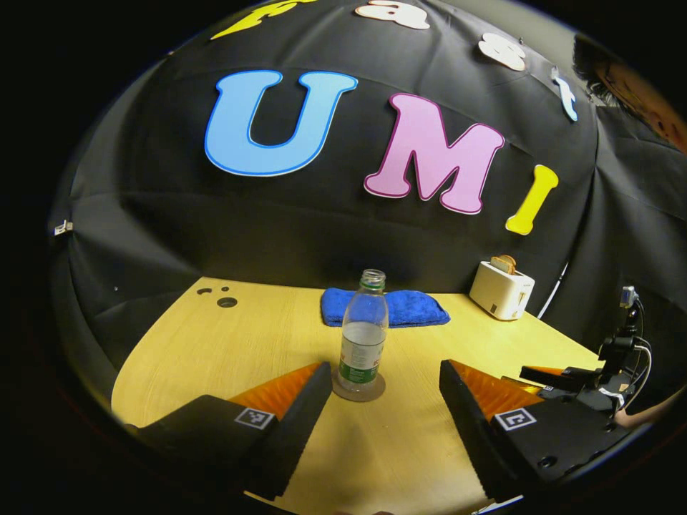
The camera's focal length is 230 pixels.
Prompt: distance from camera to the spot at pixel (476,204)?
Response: about 60.2 cm

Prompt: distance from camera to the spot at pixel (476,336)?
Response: about 56.2 cm

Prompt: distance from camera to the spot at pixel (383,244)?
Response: about 65.1 cm

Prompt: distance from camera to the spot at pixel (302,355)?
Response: about 45.0 cm

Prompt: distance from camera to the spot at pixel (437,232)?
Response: about 64.6 cm

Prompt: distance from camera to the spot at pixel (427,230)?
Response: about 64.0 cm

